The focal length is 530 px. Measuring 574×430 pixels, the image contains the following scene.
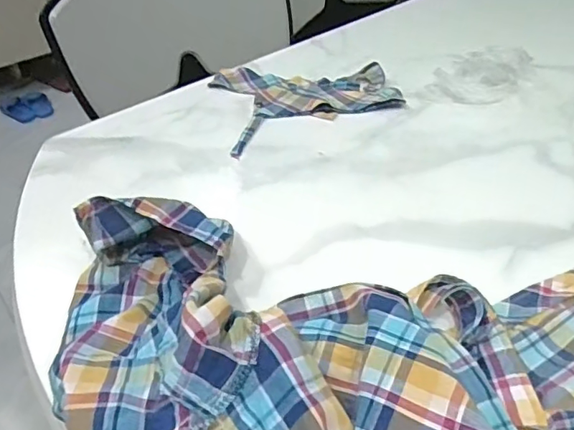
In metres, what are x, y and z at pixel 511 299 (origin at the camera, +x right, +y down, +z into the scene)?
(0.191, 0.072, 0.442)

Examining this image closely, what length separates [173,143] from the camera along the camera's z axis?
0.662 metres

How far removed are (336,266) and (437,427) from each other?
0.213 metres

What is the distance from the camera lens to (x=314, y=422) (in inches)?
12.26

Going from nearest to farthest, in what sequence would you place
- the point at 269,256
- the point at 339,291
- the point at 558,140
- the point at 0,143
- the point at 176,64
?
the point at 339,291 < the point at 269,256 < the point at 558,140 < the point at 176,64 < the point at 0,143

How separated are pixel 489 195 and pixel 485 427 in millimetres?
304

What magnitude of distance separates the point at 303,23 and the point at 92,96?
519mm

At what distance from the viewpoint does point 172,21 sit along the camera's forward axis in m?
0.921

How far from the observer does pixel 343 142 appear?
0.641 metres

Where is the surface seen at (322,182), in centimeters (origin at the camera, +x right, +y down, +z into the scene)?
(4.0, -3.6, 58.5)

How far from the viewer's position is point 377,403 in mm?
322

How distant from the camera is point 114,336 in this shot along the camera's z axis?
39.6 centimetres

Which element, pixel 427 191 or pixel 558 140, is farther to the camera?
pixel 558 140

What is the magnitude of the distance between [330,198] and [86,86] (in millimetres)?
523

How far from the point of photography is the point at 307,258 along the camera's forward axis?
0.505 meters

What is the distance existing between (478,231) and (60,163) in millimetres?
476

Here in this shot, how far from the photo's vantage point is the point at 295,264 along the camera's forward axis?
501mm

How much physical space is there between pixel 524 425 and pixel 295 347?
15.1 cm

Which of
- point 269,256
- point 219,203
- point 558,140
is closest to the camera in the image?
point 269,256

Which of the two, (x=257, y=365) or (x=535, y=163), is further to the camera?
(x=535, y=163)

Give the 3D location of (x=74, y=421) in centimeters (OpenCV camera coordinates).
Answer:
(-12.1, 11.9, 30.7)

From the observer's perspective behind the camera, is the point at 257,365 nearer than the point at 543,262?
Yes

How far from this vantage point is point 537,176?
1.852ft
